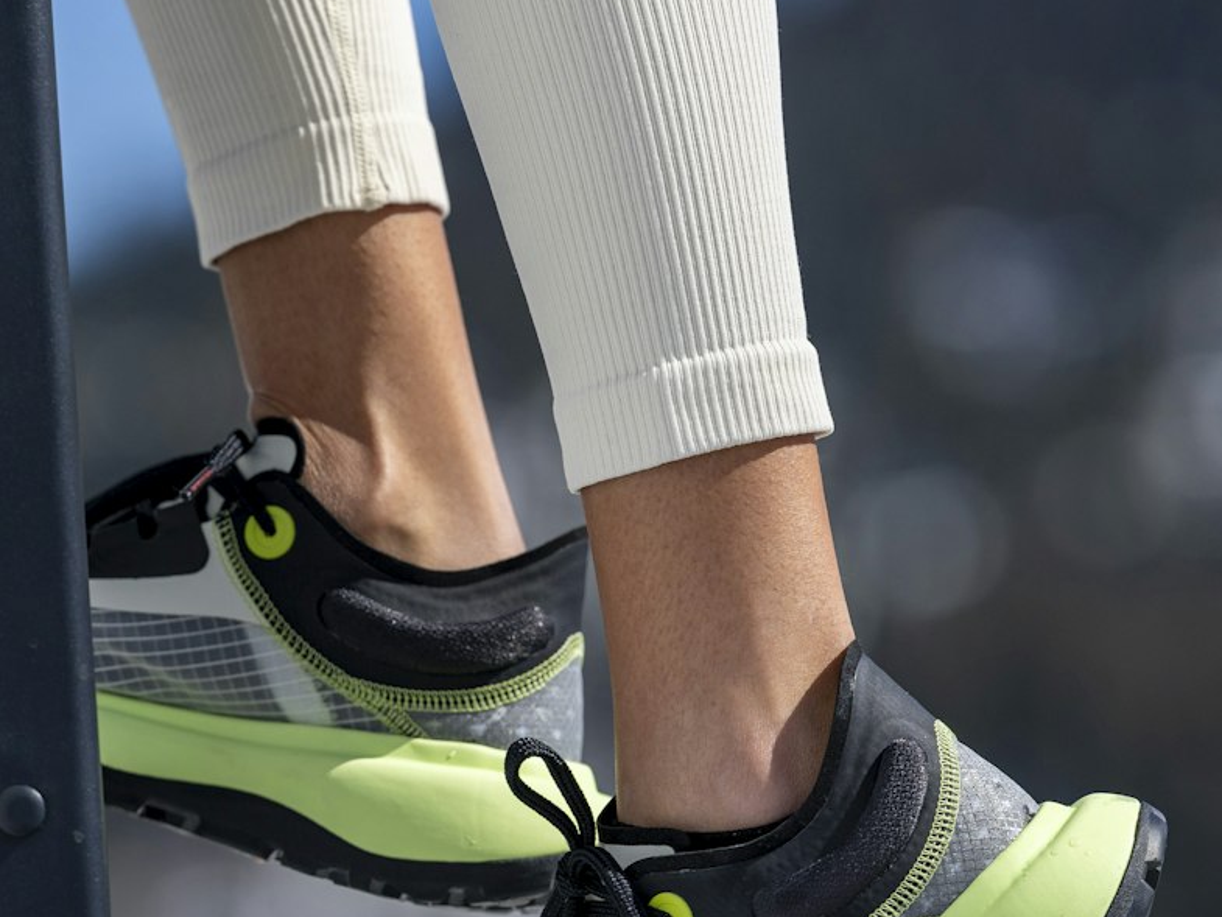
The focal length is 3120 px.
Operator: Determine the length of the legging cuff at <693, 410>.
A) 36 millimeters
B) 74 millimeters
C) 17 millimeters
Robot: B) 74 millimeters
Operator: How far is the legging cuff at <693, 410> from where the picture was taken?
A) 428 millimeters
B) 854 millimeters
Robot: B) 854 millimeters
